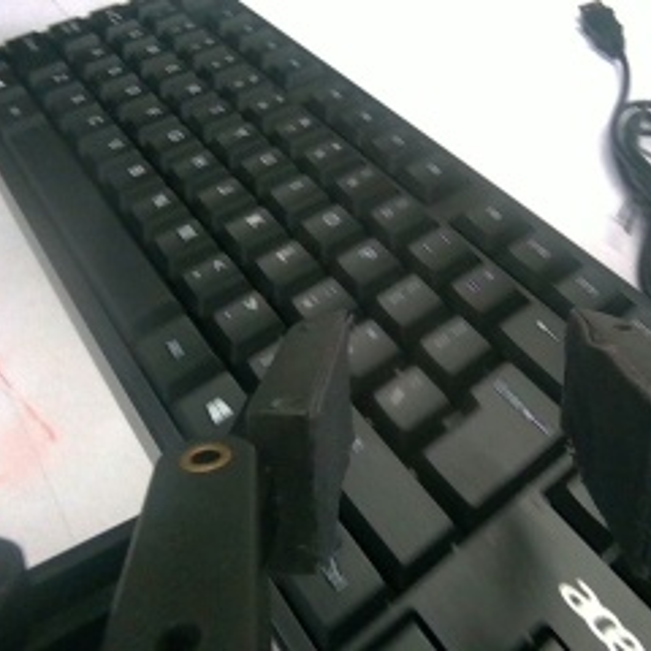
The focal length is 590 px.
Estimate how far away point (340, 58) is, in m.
0.28
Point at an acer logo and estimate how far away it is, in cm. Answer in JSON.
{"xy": [603, 619], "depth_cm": 11.8}
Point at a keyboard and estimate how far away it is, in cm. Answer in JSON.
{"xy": [240, 204], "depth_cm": 18.6}
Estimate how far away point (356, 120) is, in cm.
21.2
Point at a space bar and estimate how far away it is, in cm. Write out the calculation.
Location: (136, 299)
Edges: (63, 243), (111, 211)
Apparent size = √((111 − 63)² + (243 − 211)²) = 58 px
True size ≈ 1.7 cm
Distance = focal length × true size ÷ apparent size = 590 × 1.7 ÷ 58 = 17.3 cm
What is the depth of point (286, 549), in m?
0.08
